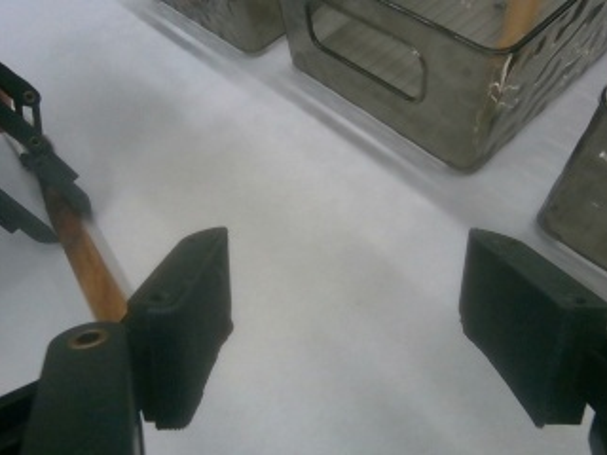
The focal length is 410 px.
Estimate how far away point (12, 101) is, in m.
0.209
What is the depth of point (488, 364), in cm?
16.9
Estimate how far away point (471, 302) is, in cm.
9.6
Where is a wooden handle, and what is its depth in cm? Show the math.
Location: (107, 300)
Edges: (68, 260), (95, 247)
Size in pixels = √((95 − 68)² + (260 − 247)²) = 30 px
Real size ≈ 1.5 cm
Depth = focal length × real size / size in pixels = 410 × 1.5 / 30 = 20.5 cm
